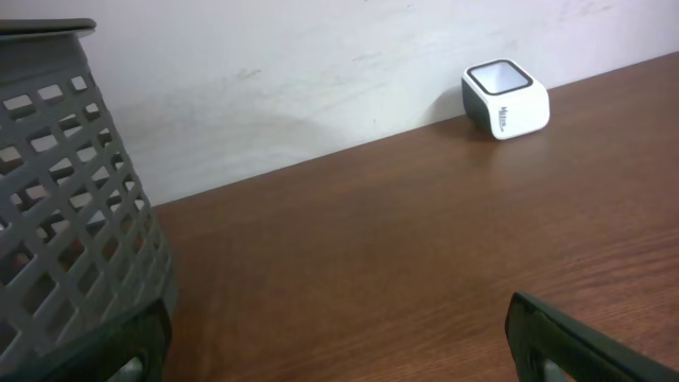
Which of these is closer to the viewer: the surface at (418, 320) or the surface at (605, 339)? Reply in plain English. That's the surface at (605, 339).
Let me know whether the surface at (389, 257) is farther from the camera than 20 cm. Yes
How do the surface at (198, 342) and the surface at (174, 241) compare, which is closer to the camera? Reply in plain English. Pretty sure it's the surface at (198, 342).
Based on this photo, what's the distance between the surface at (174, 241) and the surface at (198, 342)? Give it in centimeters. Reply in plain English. About 21.9 cm apart.
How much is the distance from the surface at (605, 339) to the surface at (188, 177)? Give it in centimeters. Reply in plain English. Just about 64.6 cm.
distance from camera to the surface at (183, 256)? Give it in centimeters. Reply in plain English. It's about 46.4 cm away.
